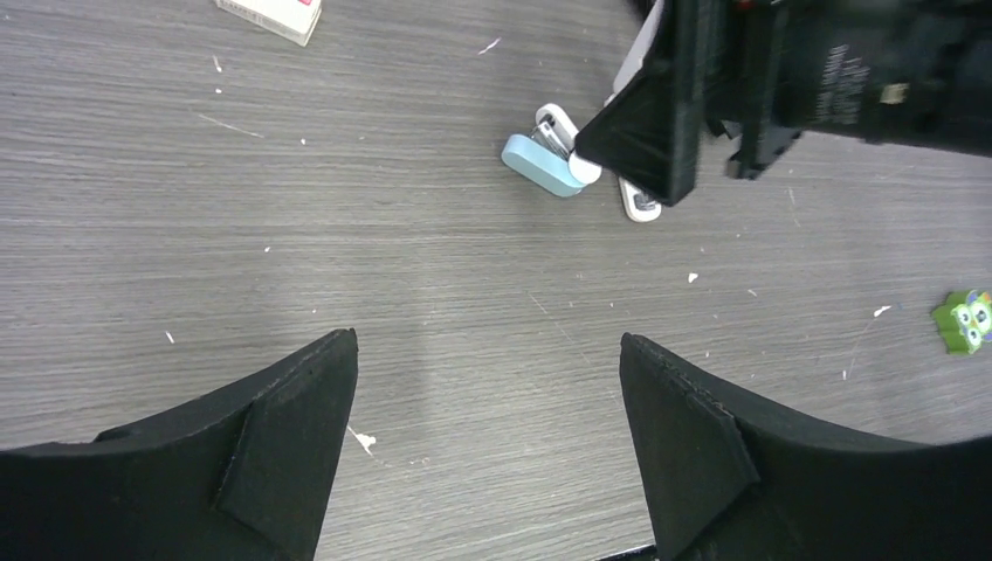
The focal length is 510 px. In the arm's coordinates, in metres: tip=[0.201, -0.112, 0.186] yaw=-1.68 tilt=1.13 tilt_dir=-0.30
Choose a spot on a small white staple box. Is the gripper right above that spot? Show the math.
Small white staple box: pixel (287, 23)
Where the gripper would land: (385, 372)
Error right in the image ≈ -0.074 m
Error up in the image ≈ 0.210 m
Image right, in the arm's axes = (cos(yaw), sin(yaw)) = (cos(-1.68), sin(-1.68)) = (-0.109, -0.994)
Image up, in the arm's axes = (-sin(yaw), cos(yaw)) = (0.994, -0.109)
Move = error right · image right + error up · image up = -0.074 · (-0.109, -0.994) + 0.210 · (0.994, -0.109) = (0.217, 0.051) m
Goal = tip + move = (0.201, -0.112) + (0.217, 0.051) = (0.418, -0.061) m
Distance to move = √(0.217² + 0.051²) = 0.223 m
Lined up (within 0.02 m)? 0.223 ≥ 0.02, so no
